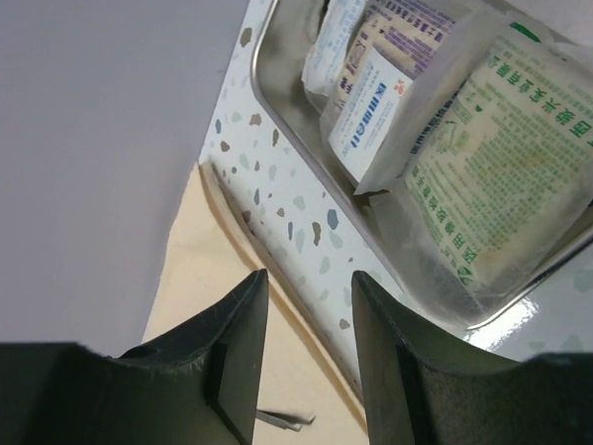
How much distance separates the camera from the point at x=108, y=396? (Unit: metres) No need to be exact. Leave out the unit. 0.04
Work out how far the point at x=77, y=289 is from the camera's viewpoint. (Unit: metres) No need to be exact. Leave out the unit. 0.52
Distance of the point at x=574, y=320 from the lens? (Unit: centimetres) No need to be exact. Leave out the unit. 18
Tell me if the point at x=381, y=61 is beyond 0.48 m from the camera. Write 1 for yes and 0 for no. 0
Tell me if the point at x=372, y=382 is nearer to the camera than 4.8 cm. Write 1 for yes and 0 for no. 0
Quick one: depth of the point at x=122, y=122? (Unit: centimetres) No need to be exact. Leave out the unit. 39
